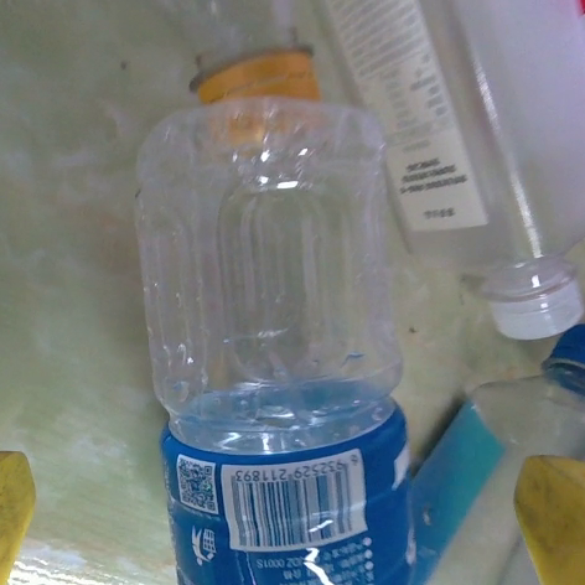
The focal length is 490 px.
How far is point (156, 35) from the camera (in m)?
0.142
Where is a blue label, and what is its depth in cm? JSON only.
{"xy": [293, 511], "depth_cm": 10.1}
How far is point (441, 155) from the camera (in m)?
0.146
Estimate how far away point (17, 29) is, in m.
0.126
